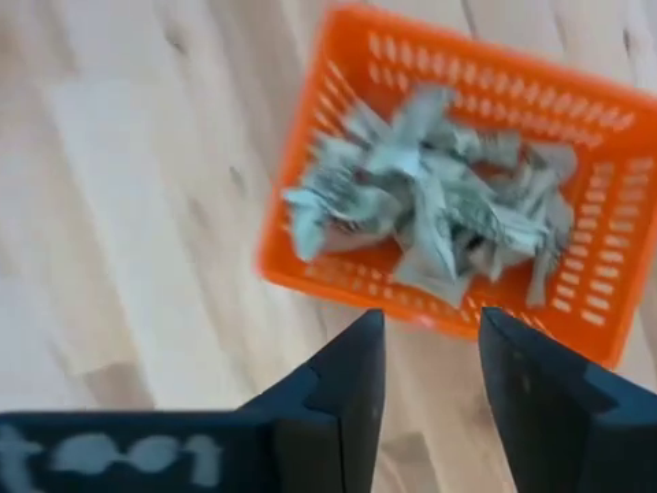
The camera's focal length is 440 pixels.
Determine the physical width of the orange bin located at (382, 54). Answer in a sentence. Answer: The orange bin located at (382, 54) is approximately 15.3 centimetres in width.
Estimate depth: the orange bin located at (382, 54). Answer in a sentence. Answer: The orange bin located at (382, 54) has a depth from the camera of 19.2 centimetres.
